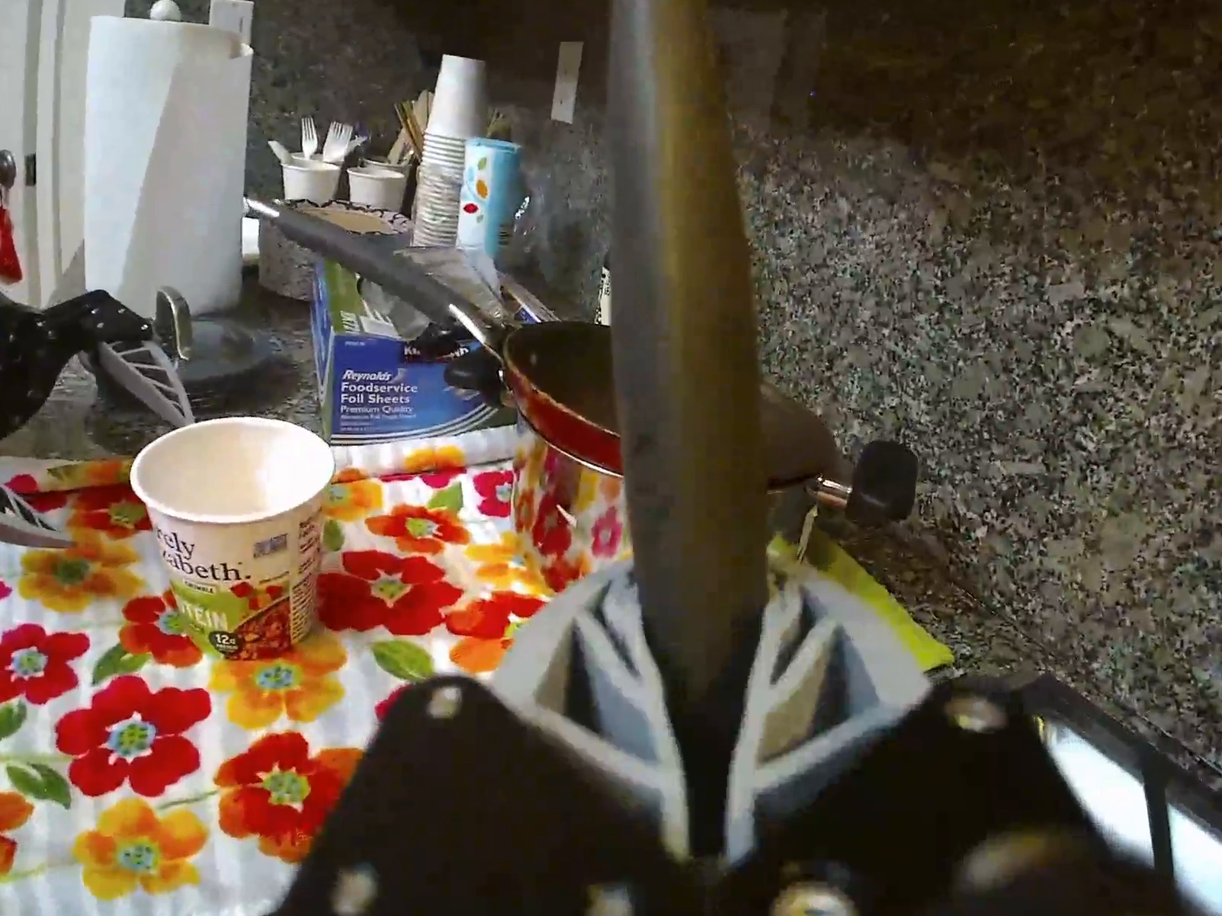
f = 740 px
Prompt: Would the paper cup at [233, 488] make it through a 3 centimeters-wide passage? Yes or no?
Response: No

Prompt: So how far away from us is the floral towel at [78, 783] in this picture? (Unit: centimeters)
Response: Its depth is about 24.2 centimeters.

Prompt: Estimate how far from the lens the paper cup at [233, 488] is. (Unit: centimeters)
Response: Roughly 35.4 centimeters.

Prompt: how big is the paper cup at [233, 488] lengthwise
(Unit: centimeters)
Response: I'd guess 11.4 centimeters.

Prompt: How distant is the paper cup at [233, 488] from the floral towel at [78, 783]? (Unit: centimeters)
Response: ~15.3 centimeters

